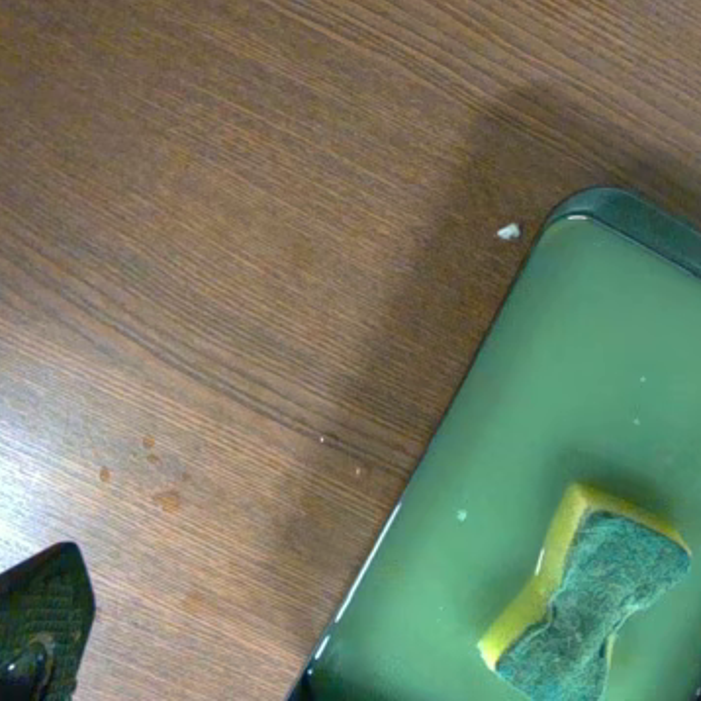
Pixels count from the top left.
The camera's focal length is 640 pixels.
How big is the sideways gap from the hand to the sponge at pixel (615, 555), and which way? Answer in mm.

right 88 mm

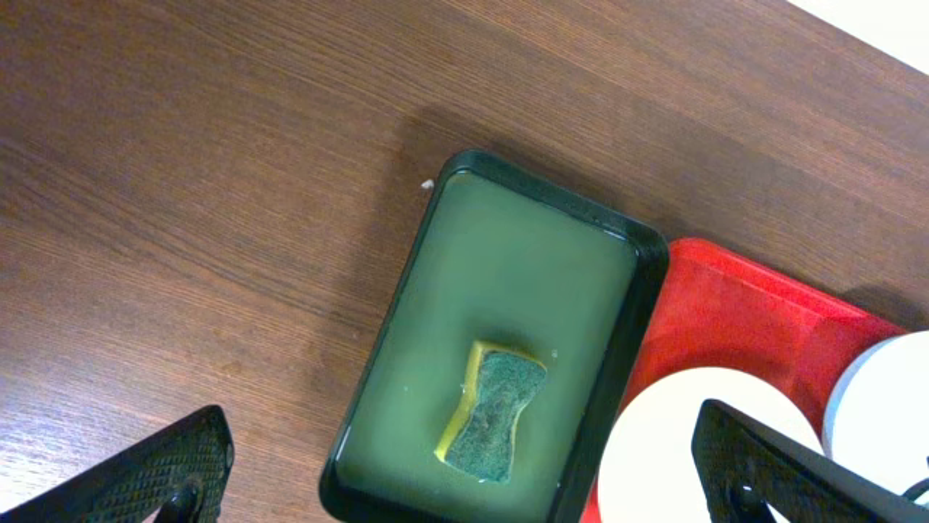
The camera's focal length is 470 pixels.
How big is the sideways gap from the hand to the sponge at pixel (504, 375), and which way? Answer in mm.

right 28 mm

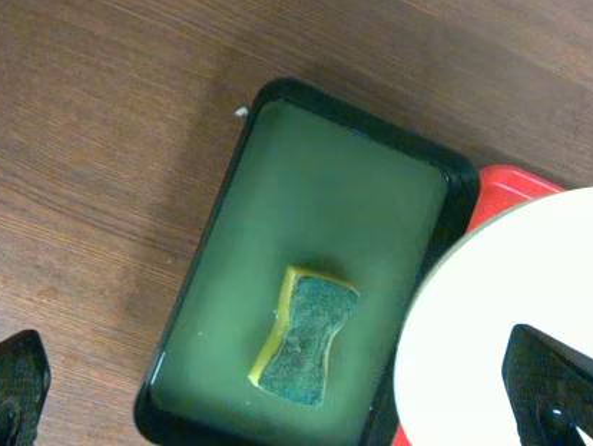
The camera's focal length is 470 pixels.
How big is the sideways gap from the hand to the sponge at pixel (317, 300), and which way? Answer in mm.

right 28 mm

